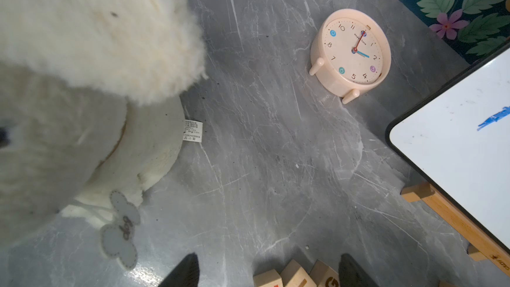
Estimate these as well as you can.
### The wooden stand near [422, 192] sits toward which compass direction, west or east, if this photo was taken with the camera level and looking north?
East

### Would shifting the gripper slightly rightward, as seen by the camera, bring it nearer to the white plush dog?
No

